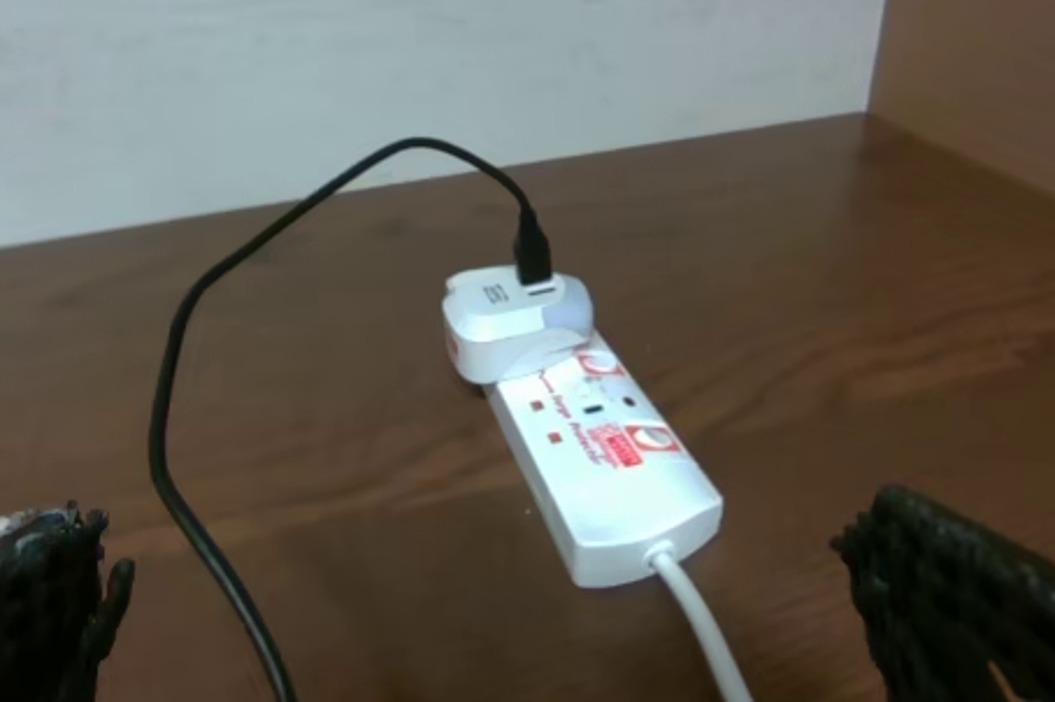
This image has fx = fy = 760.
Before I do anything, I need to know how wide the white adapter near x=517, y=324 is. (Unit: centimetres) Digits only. 6.9
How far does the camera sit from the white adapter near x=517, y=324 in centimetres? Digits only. 34.1
